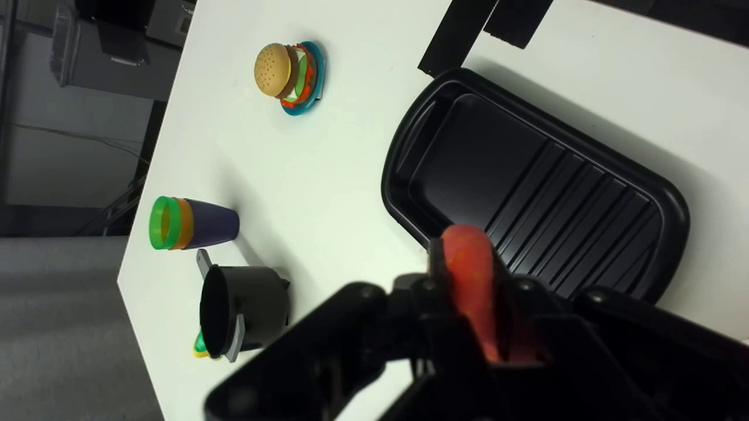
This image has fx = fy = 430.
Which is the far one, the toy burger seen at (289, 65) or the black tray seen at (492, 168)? The toy burger
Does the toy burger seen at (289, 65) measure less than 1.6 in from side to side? No
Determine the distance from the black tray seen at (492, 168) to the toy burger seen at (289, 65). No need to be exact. 30 cm
